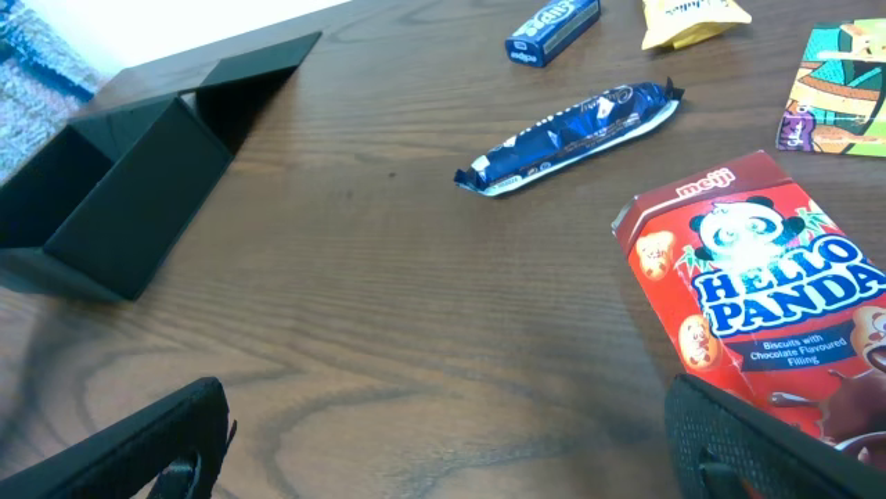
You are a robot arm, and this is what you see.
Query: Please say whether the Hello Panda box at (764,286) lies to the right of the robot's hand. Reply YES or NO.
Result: YES
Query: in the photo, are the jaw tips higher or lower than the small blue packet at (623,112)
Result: lower
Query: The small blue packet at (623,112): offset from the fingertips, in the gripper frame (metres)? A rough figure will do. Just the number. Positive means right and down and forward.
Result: 0.11, -0.03, 0.21
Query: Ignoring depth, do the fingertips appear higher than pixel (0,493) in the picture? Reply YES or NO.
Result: YES
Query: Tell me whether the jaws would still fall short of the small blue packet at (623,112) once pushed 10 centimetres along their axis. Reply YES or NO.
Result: YES
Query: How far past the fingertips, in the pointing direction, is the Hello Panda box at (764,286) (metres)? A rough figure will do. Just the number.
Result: 0.07
